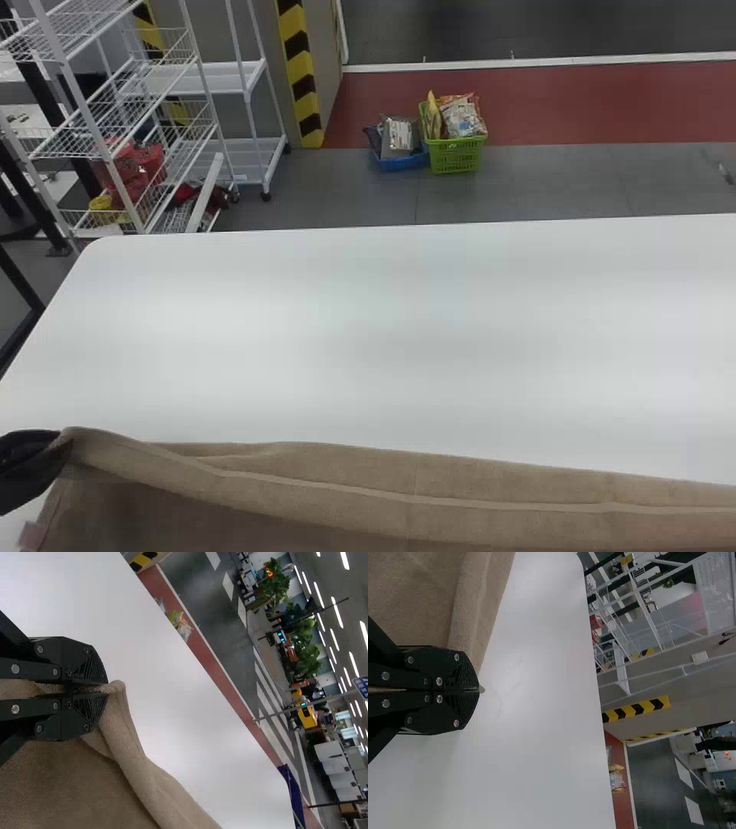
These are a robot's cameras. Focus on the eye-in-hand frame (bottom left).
Question: I'd like to know which is nearer the camera: the point at [300, 587] or the point at [108, 623].
A: the point at [300, 587] B: the point at [108, 623]
Answer: B

Question: Pick the farther one: the point at [40, 756] or the point at [285, 745].
A: the point at [285, 745] B: the point at [40, 756]
Answer: A

Question: Distance, the point at [108, 623] to the point at [40, 756]?
A: 528 millimetres B: 259 millimetres C: 370 millimetres D: 181 millimetres
Answer: B

Question: Based on this photo, what's the distance between the point at [261, 682] and the point at [285, 745]?
A: 3337 millimetres B: 1609 millimetres
Answer: B

